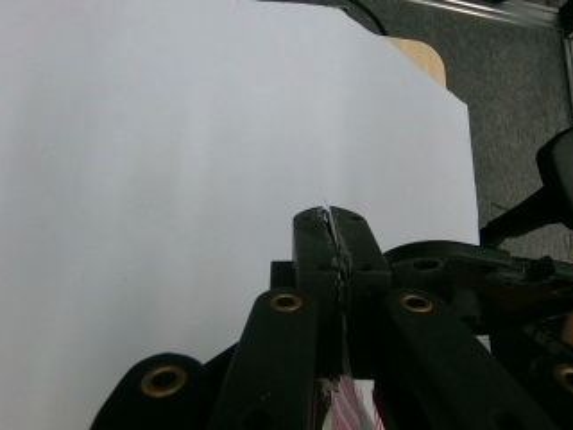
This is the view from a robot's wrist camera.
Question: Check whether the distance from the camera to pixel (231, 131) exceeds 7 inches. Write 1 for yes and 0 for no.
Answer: 1

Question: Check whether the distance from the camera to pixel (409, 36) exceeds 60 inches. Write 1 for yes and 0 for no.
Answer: 0

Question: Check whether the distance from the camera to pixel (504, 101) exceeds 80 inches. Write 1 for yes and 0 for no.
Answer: 0

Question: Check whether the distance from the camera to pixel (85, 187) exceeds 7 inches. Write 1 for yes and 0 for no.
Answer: 1

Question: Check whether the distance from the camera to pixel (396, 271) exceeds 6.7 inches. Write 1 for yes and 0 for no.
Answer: 0

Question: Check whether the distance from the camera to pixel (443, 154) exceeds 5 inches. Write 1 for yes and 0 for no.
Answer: 1

